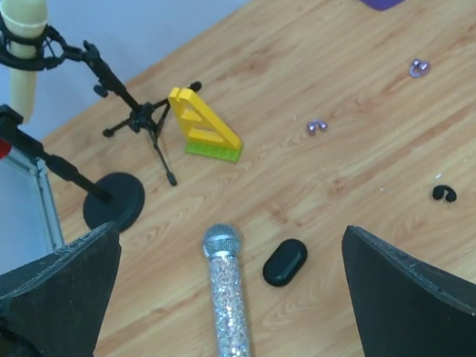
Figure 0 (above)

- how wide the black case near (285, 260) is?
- 38mm
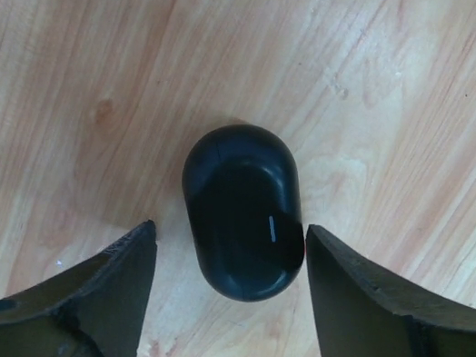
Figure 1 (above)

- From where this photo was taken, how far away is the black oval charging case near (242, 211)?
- 130mm
